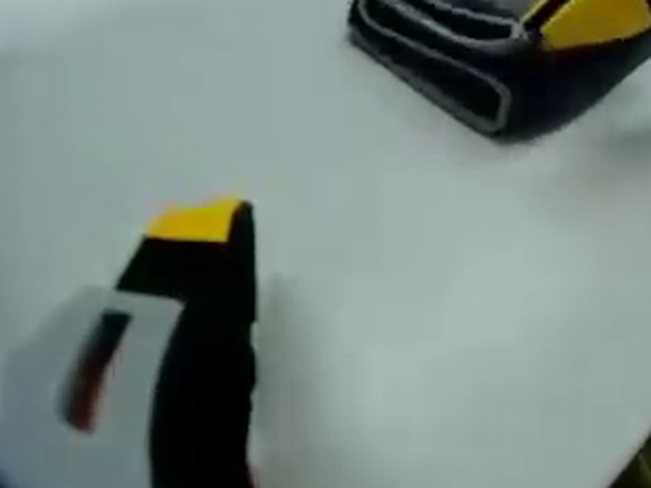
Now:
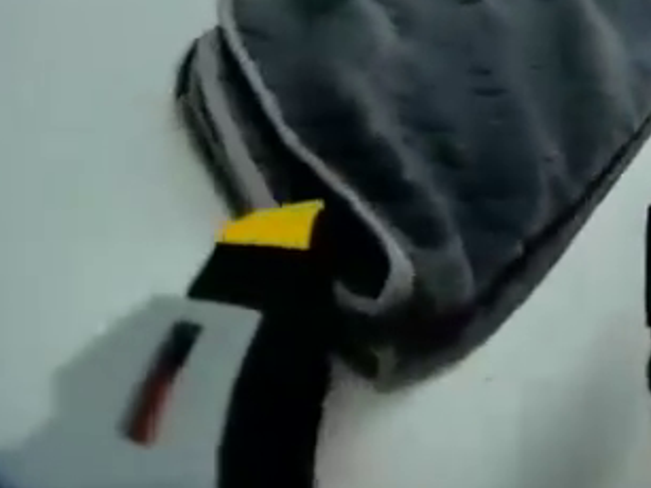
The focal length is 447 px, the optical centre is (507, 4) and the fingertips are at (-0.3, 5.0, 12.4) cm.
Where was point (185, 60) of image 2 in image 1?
[352, 5]
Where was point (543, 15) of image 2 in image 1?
out of view
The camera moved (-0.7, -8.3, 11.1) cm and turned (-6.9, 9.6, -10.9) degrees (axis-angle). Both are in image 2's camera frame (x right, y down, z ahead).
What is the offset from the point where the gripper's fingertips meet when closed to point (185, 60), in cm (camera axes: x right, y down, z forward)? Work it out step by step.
In image 1: (352, 5)
Lens distortion: too large to triangulate
Estimated depth ≈ 15.9 cm
Right of the camera ≈ -14.3 cm
Down from the camera ≈ 2.5 cm
Offset = (right, down, depth) - fingertips = (-14.3, 2.5, 15.9) - (-0.3, 5.0, 12.4) = (-14.0, -2.5, 3.5) cm
If I closed now, would that point be between the fingertips? no
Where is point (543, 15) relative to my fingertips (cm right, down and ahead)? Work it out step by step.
In image 1: out of view, so can't triangulate
Estimated depth ≈ 29.0 cm
Right of the camera = (x - centre x) * depth / focal length = (543 - 507) * 29.0 / 447 = 2.3 cm
Down from the camera = (y - centre y) * depth / focal length = (15 - 4) * 29.0 / 447 = 0.7 cm
Offset = (right, down, depth) - fingertips = (2.3, 0.7, 29.0) - (-0.3, 5.0, 12.4) = (2.6, -4.3, 16.6) cm
If I closed now, would that point be between the fingertips? no
